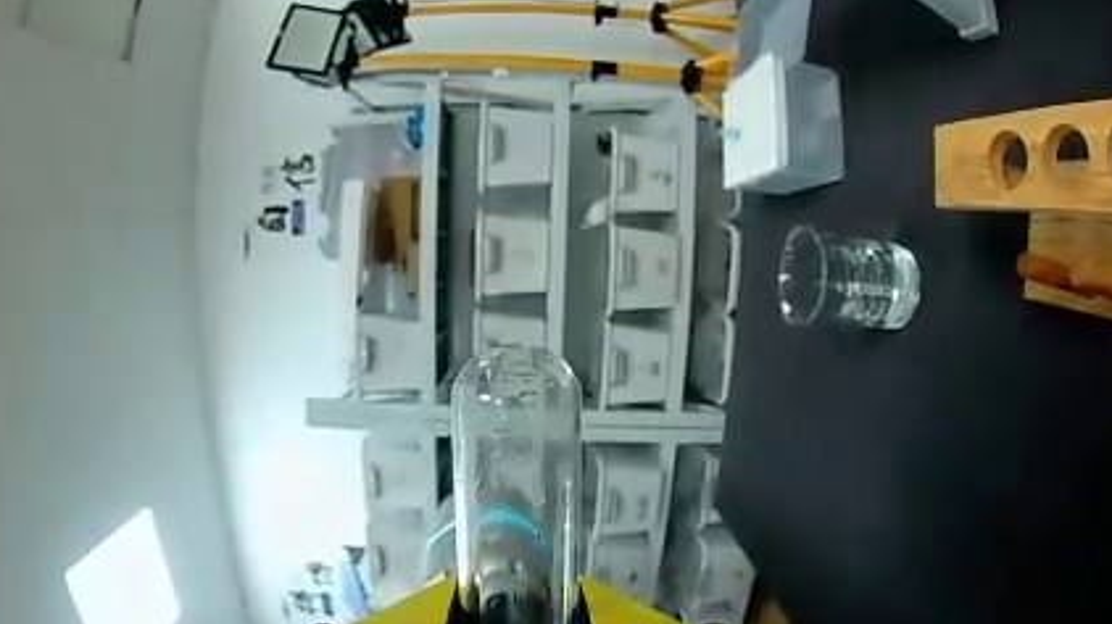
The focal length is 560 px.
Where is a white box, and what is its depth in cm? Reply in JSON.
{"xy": [644, 280], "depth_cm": 171.9}
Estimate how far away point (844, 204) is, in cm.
38.1
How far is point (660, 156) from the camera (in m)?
1.665
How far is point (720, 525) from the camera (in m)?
2.028
